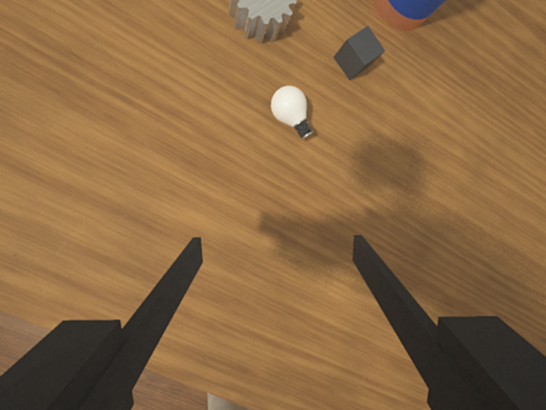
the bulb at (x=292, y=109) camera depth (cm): 21.6
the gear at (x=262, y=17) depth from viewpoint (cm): 21.8
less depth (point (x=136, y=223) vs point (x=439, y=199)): point (x=136, y=223)
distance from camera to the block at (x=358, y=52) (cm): 23.4
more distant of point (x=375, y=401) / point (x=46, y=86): point (x=375, y=401)
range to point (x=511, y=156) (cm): 29.5
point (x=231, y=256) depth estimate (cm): 22.0
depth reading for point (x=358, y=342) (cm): 23.8
